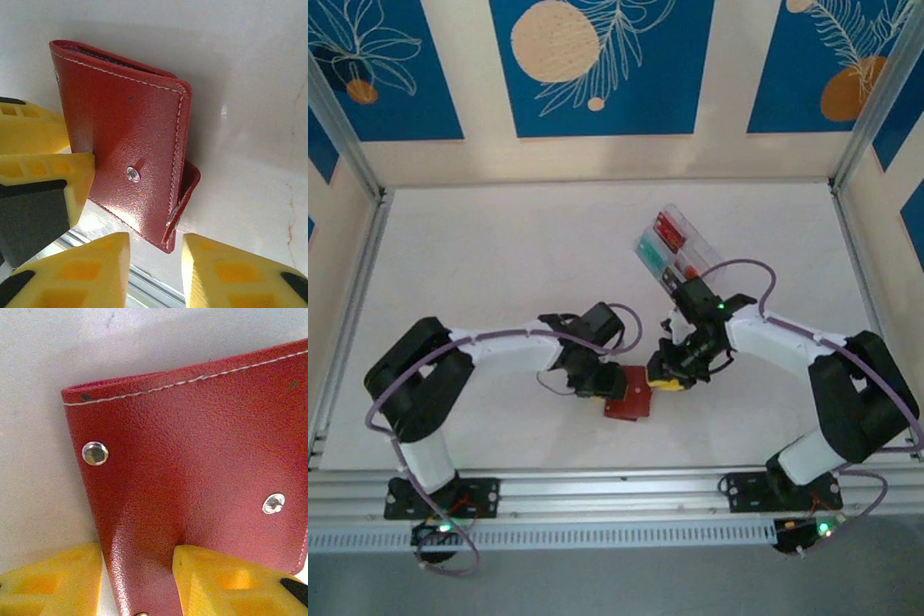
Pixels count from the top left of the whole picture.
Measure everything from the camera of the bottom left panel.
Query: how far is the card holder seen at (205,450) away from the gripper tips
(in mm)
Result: 47
